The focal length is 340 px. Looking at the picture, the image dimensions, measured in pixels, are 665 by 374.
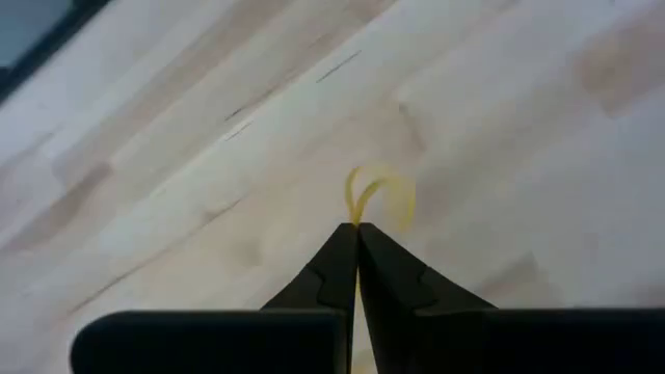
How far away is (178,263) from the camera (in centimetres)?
24.8

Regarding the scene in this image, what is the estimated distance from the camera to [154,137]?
25.1 cm

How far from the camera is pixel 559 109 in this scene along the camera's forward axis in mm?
198

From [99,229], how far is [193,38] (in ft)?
0.53

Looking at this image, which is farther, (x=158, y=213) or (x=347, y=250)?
(x=158, y=213)

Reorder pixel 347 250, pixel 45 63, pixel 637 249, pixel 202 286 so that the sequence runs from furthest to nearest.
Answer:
1. pixel 45 63
2. pixel 202 286
3. pixel 637 249
4. pixel 347 250

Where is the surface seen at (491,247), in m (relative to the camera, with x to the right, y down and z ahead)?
(0.098, 0.039, 0.206)

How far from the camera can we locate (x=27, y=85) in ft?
0.90

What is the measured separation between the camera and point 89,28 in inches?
10.27

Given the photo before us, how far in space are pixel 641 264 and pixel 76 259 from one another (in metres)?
0.39

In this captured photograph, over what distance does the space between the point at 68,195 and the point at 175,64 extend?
13.7 centimetres

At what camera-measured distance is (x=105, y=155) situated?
260 millimetres

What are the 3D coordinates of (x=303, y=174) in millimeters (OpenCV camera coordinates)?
(-18, -7, 228)

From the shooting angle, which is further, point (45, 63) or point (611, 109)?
point (45, 63)

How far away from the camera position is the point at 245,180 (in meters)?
0.24

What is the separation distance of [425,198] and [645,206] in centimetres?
12.1

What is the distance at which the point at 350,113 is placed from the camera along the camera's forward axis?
222 millimetres
